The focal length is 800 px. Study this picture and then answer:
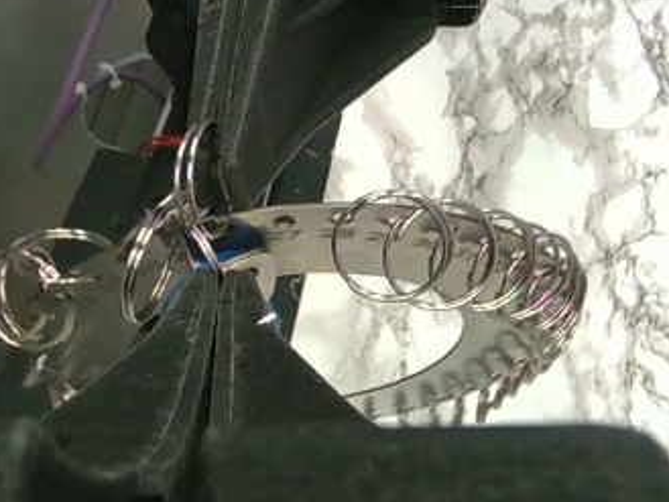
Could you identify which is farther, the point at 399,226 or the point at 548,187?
the point at 548,187

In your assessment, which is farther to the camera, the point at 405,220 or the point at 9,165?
the point at 9,165

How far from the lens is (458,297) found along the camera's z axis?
0.531 ft

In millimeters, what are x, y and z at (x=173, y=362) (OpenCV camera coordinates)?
(-20, 14, 98)

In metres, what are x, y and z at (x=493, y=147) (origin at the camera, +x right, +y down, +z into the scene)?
(0.109, -0.073, 0.563)

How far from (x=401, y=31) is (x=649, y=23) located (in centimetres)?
51.3

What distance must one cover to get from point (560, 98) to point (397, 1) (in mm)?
426

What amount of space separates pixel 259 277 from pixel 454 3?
3.41 inches

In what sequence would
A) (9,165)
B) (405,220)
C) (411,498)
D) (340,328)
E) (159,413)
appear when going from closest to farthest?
(411,498), (159,413), (405,220), (340,328), (9,165)

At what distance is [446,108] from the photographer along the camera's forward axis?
0.581 meters

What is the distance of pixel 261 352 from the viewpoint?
0.334 ft

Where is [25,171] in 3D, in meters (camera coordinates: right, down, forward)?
(-0.215, -0.055, 0.537)

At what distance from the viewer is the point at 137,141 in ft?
1.824

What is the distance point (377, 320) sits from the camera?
0.488 m

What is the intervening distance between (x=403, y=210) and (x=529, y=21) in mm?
527

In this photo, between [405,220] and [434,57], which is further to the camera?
[434,57]

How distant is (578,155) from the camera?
0.560m

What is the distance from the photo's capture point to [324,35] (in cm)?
17.3

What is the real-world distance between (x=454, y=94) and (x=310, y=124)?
43.8cm

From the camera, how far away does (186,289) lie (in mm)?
131

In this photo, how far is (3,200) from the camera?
1.716 feet

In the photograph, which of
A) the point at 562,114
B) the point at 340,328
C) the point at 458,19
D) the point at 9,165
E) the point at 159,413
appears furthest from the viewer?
the point at 562,114

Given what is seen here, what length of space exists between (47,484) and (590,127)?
0.578 meters
